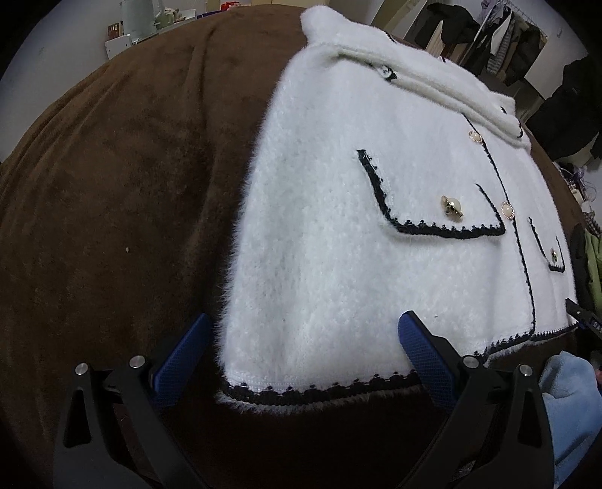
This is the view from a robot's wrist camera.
How far are the brown bed at (113, 188) and the spot at (187, 337) from each other? I need it in metres. Answer: ~0.117 m
Distance of the spot at (400, 142) relative to the spot at (347, 363)? I need it in metres. Answer: ~0.145 m
Using depth, how far is the spot at (243, 298) from the spot at (304, 439)? I need it in metres. Answer: ~0.072 m
Which is nearer to the camera, would you say: the brown bed at (113, 188) or the spot at (347, 363)? Answer: the spot at (347, 363)
I wonder if the spot at (187, 337) is further away from the camera than the spot at (400, 142). Answer: no
